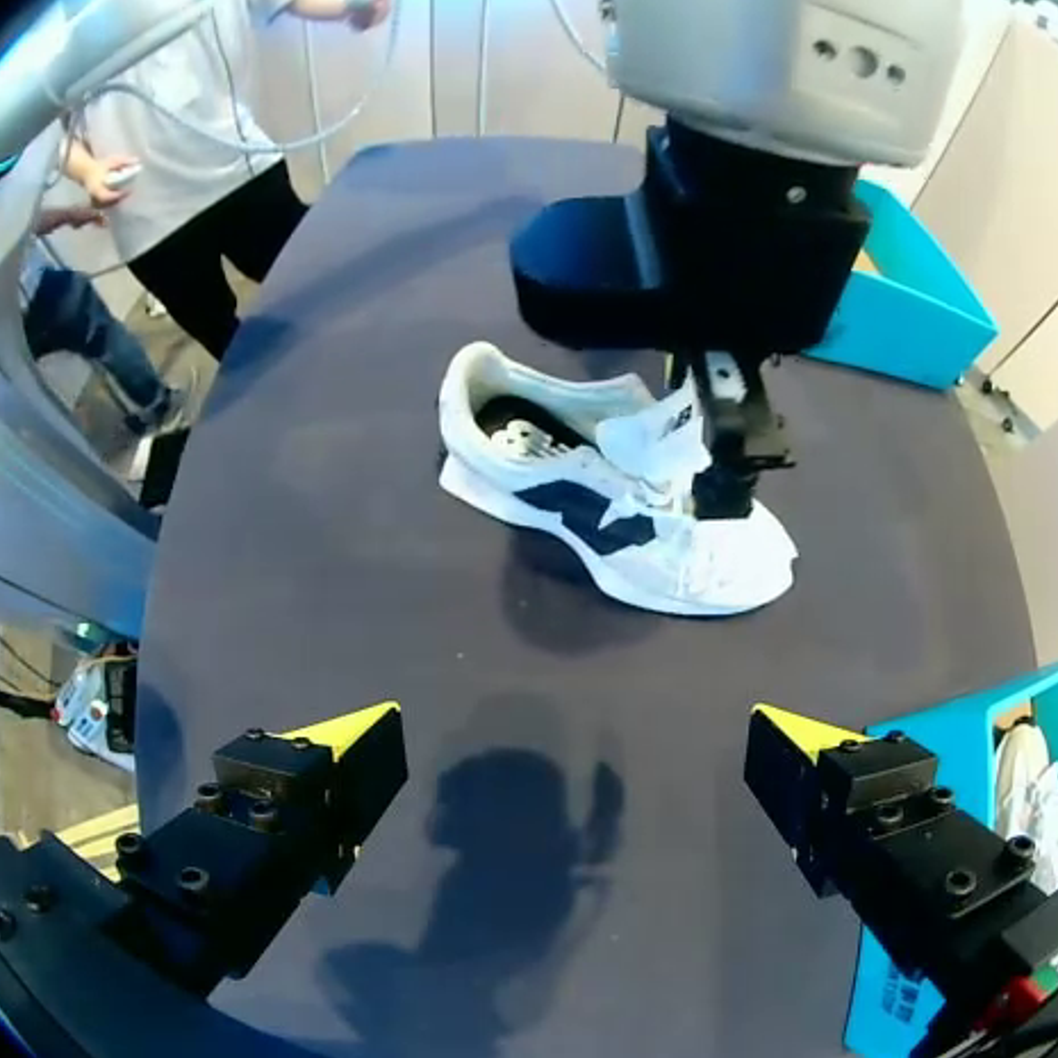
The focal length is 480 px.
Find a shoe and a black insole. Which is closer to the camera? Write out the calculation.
Shoe: pixel (588, 463), depth: about 29.7 cm
Black insole: pixel (492, 417), depth: about 35.0 cm
Depths: 29.7 < 35.0
Closer: shoe
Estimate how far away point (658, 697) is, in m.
0.34
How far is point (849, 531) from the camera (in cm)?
40.8
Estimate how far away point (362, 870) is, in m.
0.26
